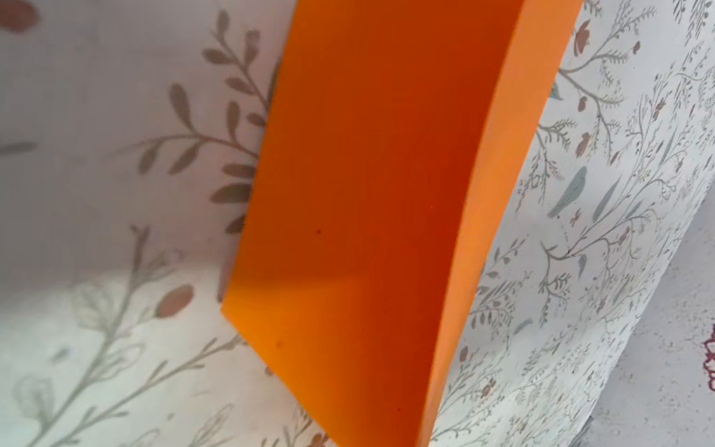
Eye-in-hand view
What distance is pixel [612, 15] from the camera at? 16.7 centimeters.
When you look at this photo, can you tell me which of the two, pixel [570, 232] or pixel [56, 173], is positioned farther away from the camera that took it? Pixel [570, 232].
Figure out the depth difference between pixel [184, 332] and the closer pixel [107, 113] 2.8 centimeters.
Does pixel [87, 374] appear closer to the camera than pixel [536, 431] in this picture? Yes.
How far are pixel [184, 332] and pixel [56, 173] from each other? 4.1 centimeters.
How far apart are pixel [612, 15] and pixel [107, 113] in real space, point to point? 17.3 centimeters.
